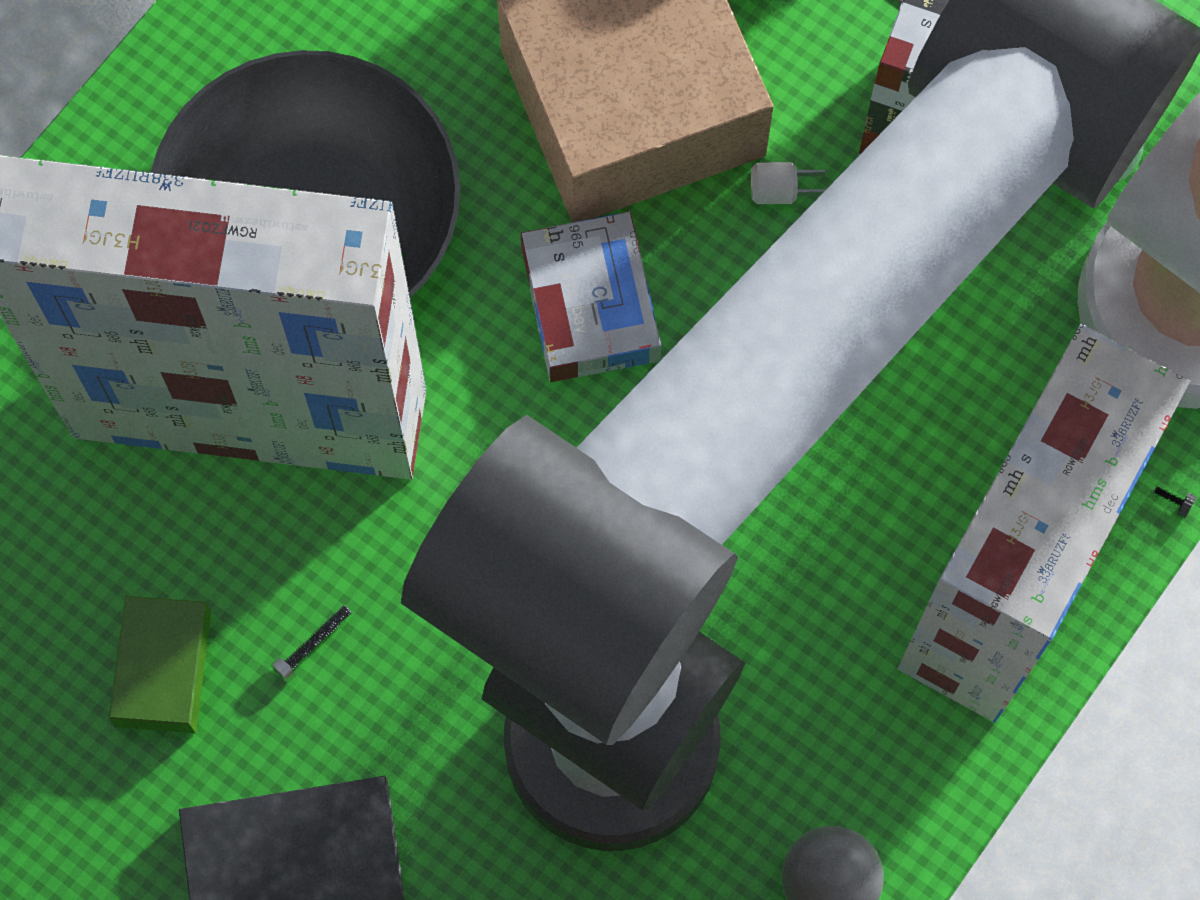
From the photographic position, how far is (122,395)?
5.110 feet

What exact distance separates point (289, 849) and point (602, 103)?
0.468m

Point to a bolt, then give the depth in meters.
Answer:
(309, 645), 1.607 meters

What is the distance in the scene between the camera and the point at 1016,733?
5.257 feet

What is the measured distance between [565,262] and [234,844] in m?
0.392

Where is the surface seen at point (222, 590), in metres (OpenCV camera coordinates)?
(-0.220, 0.082, 1.626)

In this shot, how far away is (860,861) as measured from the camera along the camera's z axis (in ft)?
5.010

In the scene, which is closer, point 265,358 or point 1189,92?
point 265,358

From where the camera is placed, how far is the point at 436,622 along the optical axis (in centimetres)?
111.4

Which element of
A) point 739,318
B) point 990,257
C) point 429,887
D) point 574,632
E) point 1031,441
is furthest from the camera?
point 990,257

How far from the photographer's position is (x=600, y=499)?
1.094 metres

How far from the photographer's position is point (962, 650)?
1.507 meters

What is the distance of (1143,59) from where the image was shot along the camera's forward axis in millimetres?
1223

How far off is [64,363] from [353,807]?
0.296 m

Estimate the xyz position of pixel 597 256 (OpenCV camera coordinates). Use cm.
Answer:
(-0.1, -11.5, 165.9)

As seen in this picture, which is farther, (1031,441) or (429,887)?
(429,887)

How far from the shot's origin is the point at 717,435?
3.686ft

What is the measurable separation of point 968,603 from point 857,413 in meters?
0.257

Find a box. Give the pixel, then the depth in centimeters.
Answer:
(590,297), 165.1 centimeters
